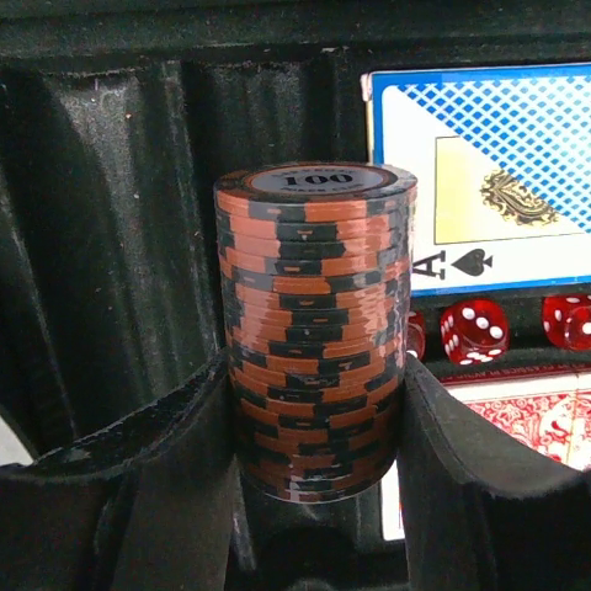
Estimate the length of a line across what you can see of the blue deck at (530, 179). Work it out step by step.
True size ~ 6.5 cm
Edge pixels: (525, 65), (536, 287)
Size in the image = sqrt((536 - 525)**2 + (287 - 65)**2) = 222 px
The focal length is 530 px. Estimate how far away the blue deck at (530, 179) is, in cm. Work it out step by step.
Depth = focal length * true size / size in the image = 530 * 6.5 / 222 = 15.5 cm
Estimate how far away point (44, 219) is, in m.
0.148
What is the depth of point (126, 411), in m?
0.181
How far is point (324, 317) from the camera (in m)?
0.096
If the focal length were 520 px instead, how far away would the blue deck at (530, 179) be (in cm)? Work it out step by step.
Depth = focal length * true size / size in the image = 520 * 6.5 / 222 = 15.2 cm
